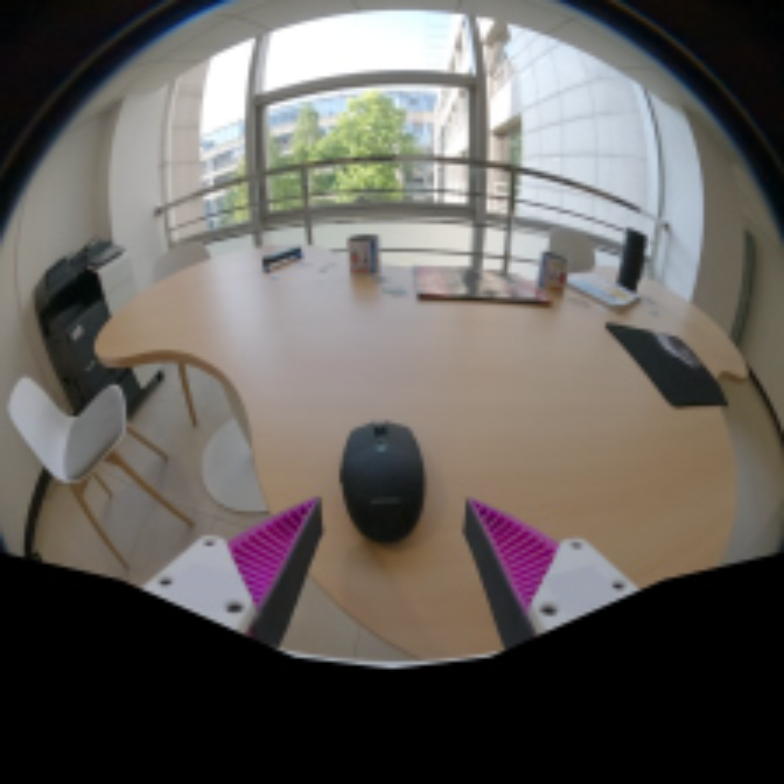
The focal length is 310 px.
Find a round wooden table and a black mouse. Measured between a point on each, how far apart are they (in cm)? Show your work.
Round wooden table: at (421, 369), depth ~ 37.2 cm
Black mouse: at (383, 477), depth ~ 21.2 cm
Difference across the image ~ 9.8 cm
Depth difference = 37.2 - 21.2 = 16.0 cm
Straight-line distance = sqrt(difference across the image**2 + depth difference**2) = sqrt(9.8**2 + 16.0**2) = 18.8 cm
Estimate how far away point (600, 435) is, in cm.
27.7
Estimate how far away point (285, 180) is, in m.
1.603
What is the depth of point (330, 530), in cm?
21.3
